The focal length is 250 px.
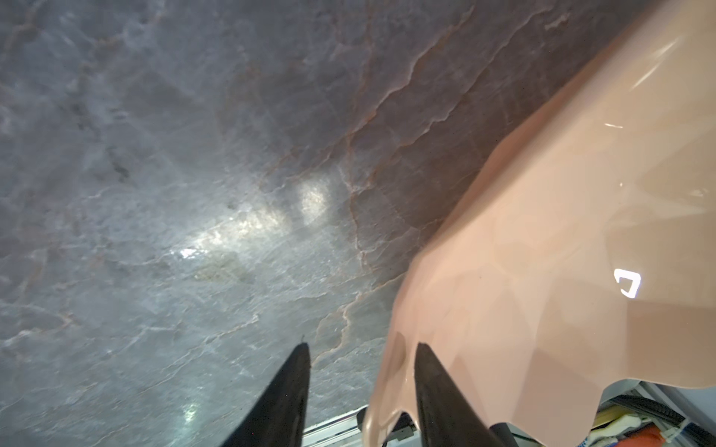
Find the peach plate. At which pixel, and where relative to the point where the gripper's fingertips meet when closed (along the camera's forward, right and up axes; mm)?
(561, 232), offset (50, 116, 41)

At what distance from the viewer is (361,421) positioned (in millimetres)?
238

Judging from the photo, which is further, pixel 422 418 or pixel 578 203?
pixel 578 203

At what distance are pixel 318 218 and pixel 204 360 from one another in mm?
115

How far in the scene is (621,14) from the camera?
0.096m

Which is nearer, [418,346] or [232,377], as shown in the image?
[418,346]

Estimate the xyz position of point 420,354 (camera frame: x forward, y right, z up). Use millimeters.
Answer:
(84, 20, -43)

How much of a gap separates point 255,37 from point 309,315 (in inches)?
5.05

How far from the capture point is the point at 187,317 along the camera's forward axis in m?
0.130

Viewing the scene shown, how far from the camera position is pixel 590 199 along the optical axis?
13.7 cm

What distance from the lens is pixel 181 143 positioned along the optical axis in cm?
8.8

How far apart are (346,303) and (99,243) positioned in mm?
115

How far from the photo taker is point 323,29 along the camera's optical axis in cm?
7.9

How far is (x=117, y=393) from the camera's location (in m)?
0.149

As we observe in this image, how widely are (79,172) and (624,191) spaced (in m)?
0.247

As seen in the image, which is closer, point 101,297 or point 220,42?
point 220,42

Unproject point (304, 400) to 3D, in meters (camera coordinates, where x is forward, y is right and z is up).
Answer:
(0.093, -0.021, -0.064)

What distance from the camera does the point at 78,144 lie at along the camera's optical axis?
3.21 inches
